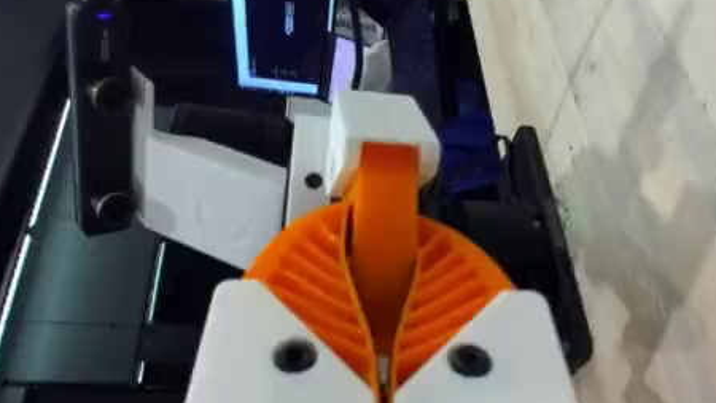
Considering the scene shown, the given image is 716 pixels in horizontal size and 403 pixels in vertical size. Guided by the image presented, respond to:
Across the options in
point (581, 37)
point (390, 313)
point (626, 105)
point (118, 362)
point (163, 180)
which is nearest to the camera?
point (390, 313)

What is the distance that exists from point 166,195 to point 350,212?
0.18 m

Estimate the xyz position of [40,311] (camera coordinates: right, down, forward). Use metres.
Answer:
(-2.010, 0.697, 3.704)

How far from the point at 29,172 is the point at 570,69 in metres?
2.87

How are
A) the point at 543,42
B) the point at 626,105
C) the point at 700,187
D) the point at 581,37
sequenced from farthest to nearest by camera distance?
the point at 543,42
the point at 581,37
the point at 626,105
the point at 700,187

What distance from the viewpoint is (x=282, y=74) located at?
6.872ft

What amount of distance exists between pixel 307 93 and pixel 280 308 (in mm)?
2093

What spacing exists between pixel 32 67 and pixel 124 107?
2988 millimetres

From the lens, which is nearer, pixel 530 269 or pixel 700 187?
pixel 700 187

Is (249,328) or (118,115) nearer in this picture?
(249,328)

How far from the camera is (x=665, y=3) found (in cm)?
30.9

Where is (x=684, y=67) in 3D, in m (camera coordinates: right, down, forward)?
(0.165, -0.067, 0.291)

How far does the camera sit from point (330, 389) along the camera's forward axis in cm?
10.5

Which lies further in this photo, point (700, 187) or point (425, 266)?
point (700, 187)

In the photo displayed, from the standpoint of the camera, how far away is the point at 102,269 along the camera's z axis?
389.9cm

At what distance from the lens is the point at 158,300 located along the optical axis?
403.6 cm

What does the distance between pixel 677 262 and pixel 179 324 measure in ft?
13.29

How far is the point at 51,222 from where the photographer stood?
399.2 cm

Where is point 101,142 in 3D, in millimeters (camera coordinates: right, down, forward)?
(-133, -30, 303)

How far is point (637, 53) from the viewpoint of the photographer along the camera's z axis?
33.4 cm

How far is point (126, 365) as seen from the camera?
374.9 cm

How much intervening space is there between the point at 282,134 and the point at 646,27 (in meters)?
0.21

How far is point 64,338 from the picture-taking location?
3673 mm
